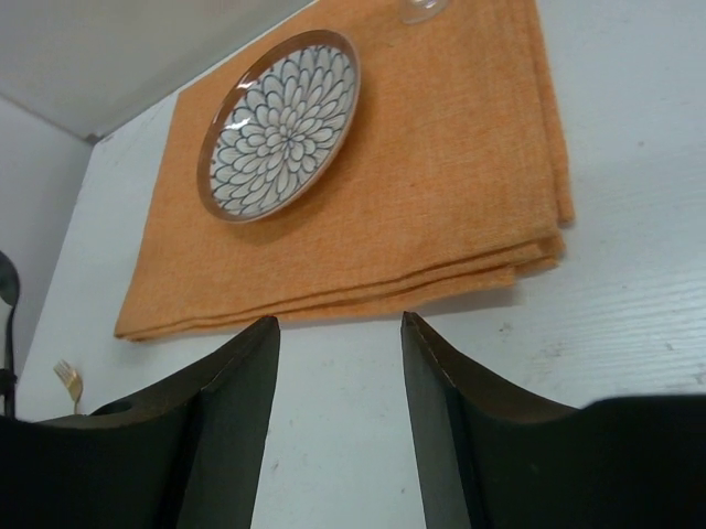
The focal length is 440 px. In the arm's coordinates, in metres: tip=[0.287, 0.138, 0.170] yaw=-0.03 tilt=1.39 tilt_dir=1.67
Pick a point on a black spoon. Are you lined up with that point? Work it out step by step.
Black spoon: at (8, 272)
Spot straight below the gripper: (489, 393)
Offset right in the picture ≈ -0.317 m
Offset up in the picture ≈ 0.106 m
Picture right, in the arm's axes = (cos(yaw), sin(yaw)) = (cos(-0.03), sin(-0.03)) = (1.000, -0.030)
Picture up, in the arm's axes = (-sin(yaw), cos(yaw)) = (0.030, 1.000)
Move = offset right × picture right + offset up × picture up = -0.317 × (1.000, -0.030) + 0.106 × (0.030, 1.000) = (-0.314, 0.116) m
Goal = tip + move = (0.287, 0.138) + (-0.314, 0.116) = (-0.027, 0.254) m
Length of the move = √((-0.314)² + 0.116²) = 0.335 m
Lined up (within 0.02 m)? 0.335 ≥ 0.02, so no
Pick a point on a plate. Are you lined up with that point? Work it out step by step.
Plate: at (278, 129)
Spot straight below the gripper: (489, 393)
Offset right in the picture ≈ -0.165 m
Offset up in the picture ≈ 0.277 m
Picture right, in the arm's axes = (cos(yaw), sin(yaw)) = (cos(-0.03), sin(-0.03)) = (1.000, -0.030)
Picture up, in the arm's axes = (-sin(yaw), cos(yaw)) = (0.030, 1.000)
Move = offset right × picture right + offset up × picture up = -0.165 × (1.000, -0.030) + 0.277 × (0.030, 1.000) = (-0.157, 0.282) m
Goal = tip + move = (0.287, 0.138) + (-0.157, 0.282) = (0.130, 0.420) m
Length of the move = √((-0.157)² + 0.282²) = 0.323 m
Lined up (within 0.02 m)? 0.323 ≥ 0.02, so no
